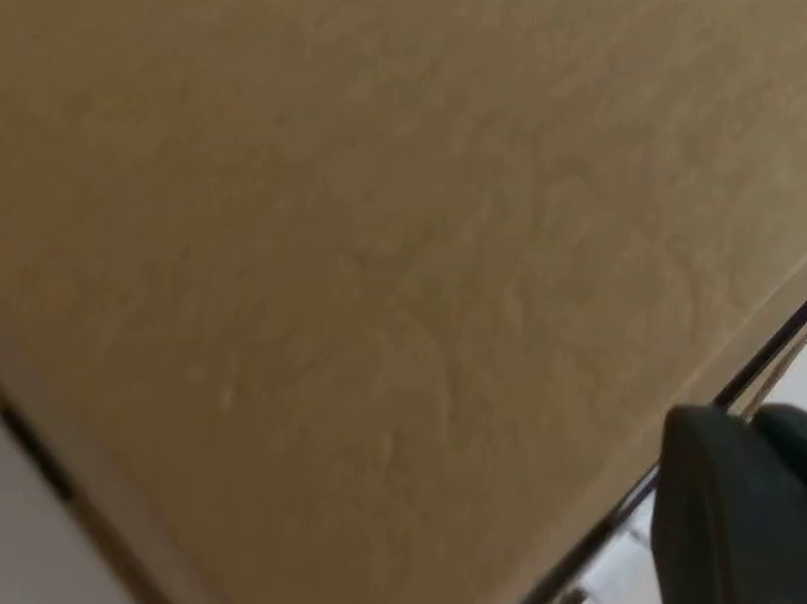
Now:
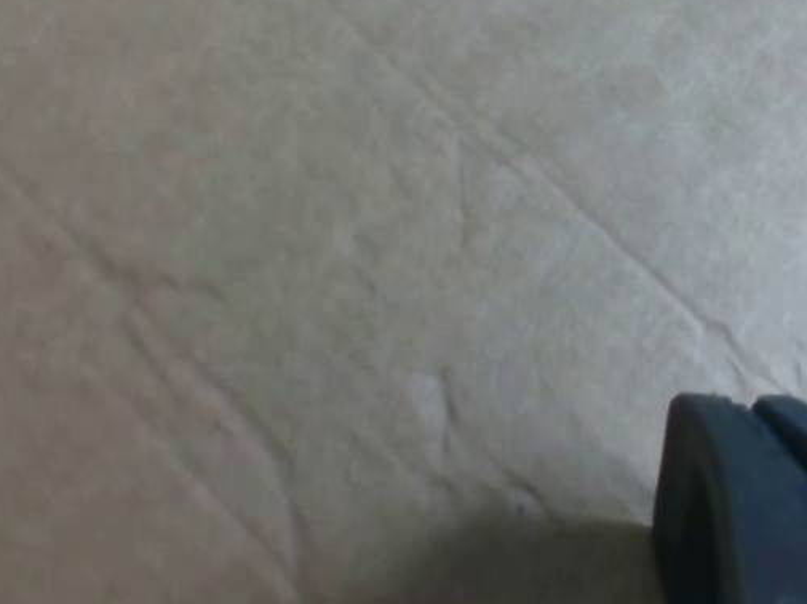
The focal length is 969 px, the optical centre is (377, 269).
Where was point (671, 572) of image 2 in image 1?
on the gripper
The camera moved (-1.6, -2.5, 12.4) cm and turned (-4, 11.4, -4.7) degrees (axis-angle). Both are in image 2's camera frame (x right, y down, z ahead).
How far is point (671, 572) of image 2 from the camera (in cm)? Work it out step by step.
Match in image 1: it moves with the camera, so can't triangulate
Depth ≈ 8.4 cm
